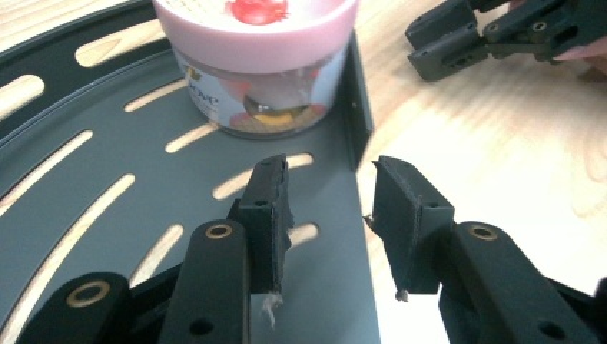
Query: How long would a straight line from the surface at 483,195 to the surface at 79,35 be? Reply in plain English.
Result: The direct distance between the surface at 483,195 and the surface at 79,35 works out to 23.5 cm.
Query: How far does the camera sit from the surface at 483,195? Reply in plain English.
Result: From the lens, the surface at 483,195 is about 16.9 cm away.
Query: Measure how far the surface at 516,185 and the surface at 524,26 are from each other. Reply in plain English.
Result: A straight line from the surface at 516,185 to the surface at 524,26 would be 8.3 cm long.
Query: how far away is the surface at 79,35 from the camera in this shot
Reply in plain English.
Result: The surface at 79,35 has a depth from the camera of 16.5 cm.
Query: how far between the surface at 46,48 and the surface at 510,15
Reply in plain English.
Result: The distance of the surface at 46,48 from the surface at 510,15 is about 23.9 cm.
Query: Say the depth of the surface at 524,26. Reply in plain English.
Result: The estimated depth of the surface at 524,26 from the camera is 15.6 cm.
